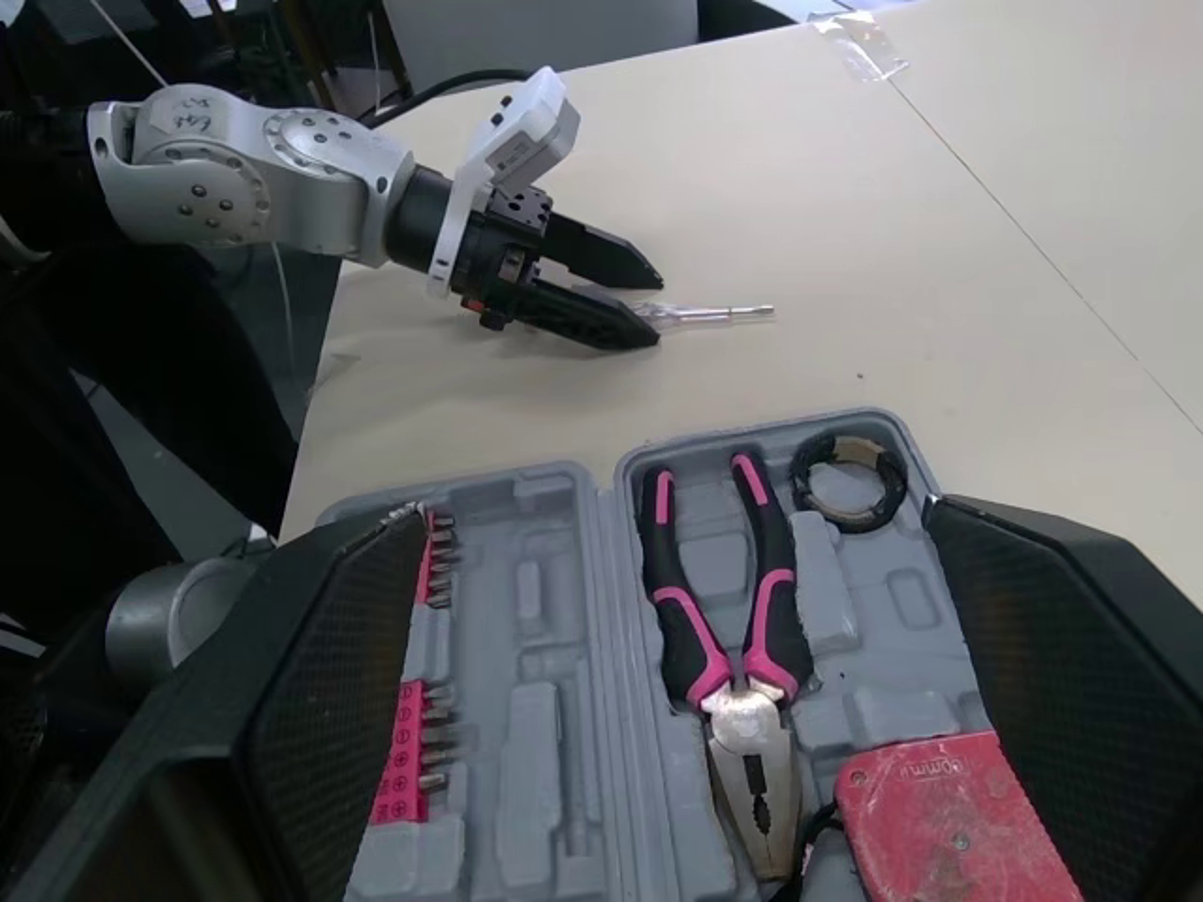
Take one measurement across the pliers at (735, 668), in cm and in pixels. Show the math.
True size ≈ 4.9 cm
Edge pixels: (664, 681), (810, 656)
Size in the image = sqrt((810 - 664)^2 + (681 - 656)^2) = 148 px
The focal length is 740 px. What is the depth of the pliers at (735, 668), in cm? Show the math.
Depth = focal length * true size / size in the image = 740 * 4.9 / 148 = 24.5 cm
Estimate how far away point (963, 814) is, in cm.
20.0
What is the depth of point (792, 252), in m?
0.415
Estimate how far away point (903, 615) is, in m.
0.253
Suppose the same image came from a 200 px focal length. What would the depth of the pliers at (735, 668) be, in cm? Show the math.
Depth = focal length * true size / size in the image = 200 * 4.9 / 148 = 6.6 cm
